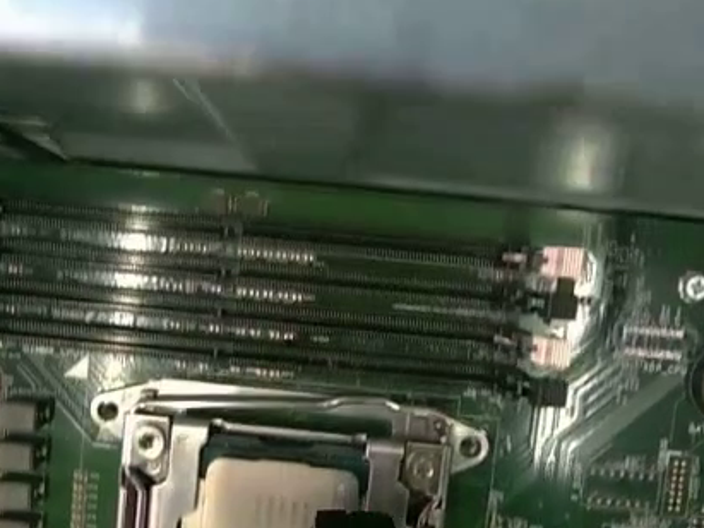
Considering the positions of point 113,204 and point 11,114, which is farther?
point 113,204

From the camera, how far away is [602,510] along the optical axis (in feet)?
0.598

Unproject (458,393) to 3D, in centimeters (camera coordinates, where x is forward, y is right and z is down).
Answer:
(17.8, 2.7, 3.4)

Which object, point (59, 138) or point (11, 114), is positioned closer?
point (11, 114)

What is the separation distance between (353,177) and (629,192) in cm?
6.2

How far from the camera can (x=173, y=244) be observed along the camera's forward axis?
17.3cm

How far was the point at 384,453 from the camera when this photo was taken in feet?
0.566

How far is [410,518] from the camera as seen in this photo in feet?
0.570

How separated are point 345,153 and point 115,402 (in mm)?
95

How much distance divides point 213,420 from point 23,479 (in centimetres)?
5.4

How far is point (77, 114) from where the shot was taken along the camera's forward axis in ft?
0.411

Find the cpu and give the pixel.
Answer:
[250,520]

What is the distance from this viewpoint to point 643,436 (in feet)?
0.598

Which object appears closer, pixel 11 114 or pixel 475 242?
pixel 11 114

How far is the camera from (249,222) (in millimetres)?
173

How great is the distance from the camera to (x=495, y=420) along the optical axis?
0.180 metres

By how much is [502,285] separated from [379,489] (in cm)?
6.1

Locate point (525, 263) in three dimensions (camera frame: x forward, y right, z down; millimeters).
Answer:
(169, 42, 0)
